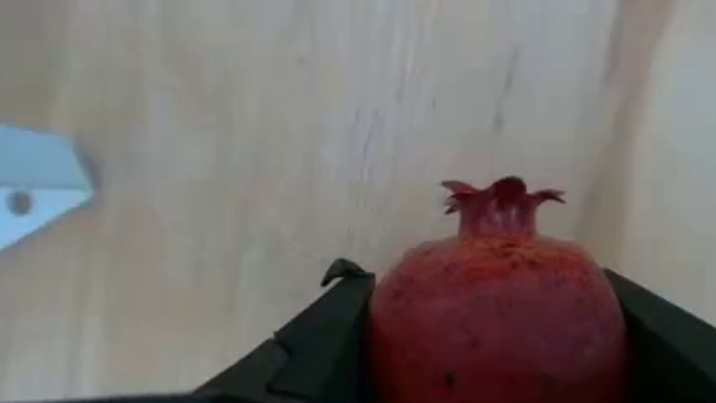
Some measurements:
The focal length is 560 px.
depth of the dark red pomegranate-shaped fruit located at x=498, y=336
7cm from the camera.
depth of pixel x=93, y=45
15cm from the camera.
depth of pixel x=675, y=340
7cm from the camera.
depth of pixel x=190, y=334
15cm from the camera.
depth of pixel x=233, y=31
14cm from the camera.
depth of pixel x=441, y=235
13cm from the camera.
